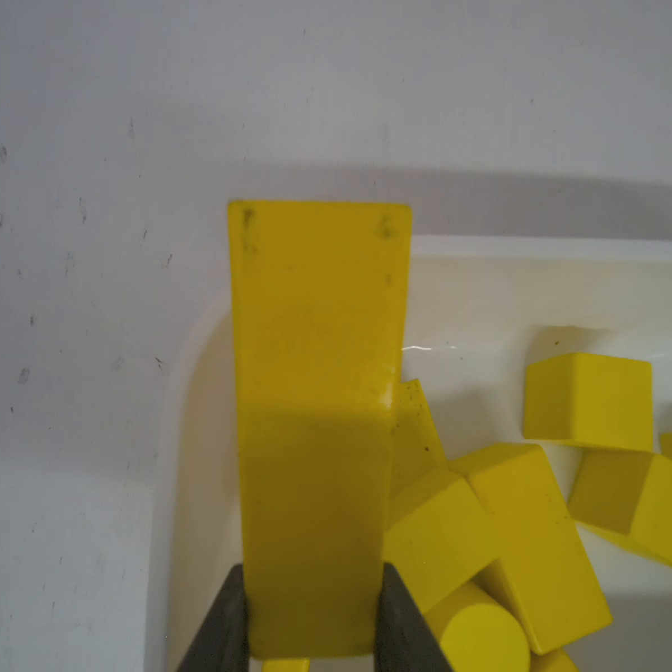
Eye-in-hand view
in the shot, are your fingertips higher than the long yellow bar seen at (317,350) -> no
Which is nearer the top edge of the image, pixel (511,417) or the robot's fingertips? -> pixel (511,417)
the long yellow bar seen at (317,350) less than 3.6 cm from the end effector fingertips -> no
